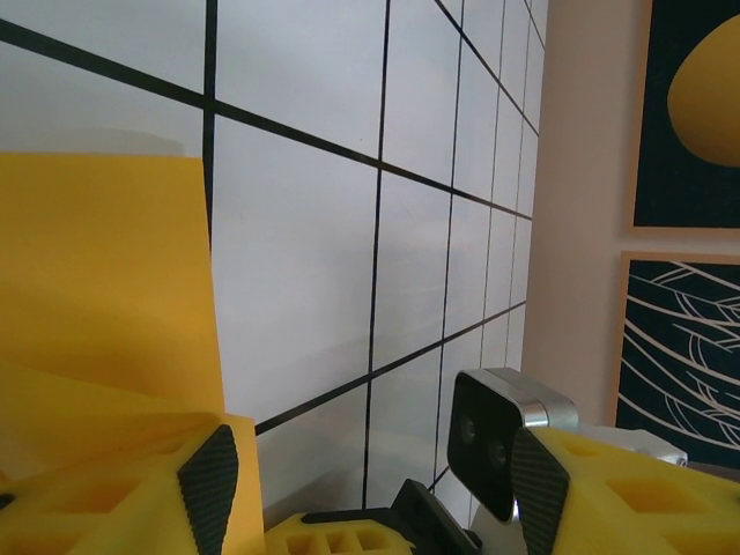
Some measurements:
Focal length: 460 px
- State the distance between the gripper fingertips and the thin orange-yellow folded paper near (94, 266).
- ~7.0 cm
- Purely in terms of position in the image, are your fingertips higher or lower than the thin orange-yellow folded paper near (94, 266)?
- lower
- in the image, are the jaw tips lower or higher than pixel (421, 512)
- higher
